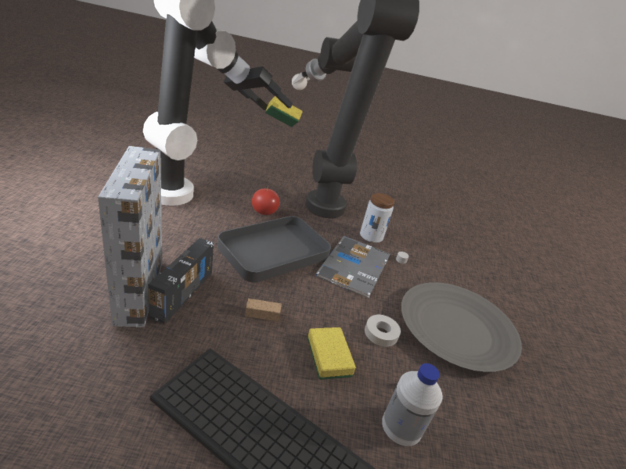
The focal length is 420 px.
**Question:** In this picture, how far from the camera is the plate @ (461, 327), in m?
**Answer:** 0.936 m

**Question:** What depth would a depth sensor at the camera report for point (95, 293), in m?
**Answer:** 0.830 m

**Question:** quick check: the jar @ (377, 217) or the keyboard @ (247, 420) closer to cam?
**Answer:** the keyboard

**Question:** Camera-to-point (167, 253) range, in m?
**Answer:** 0.971 m

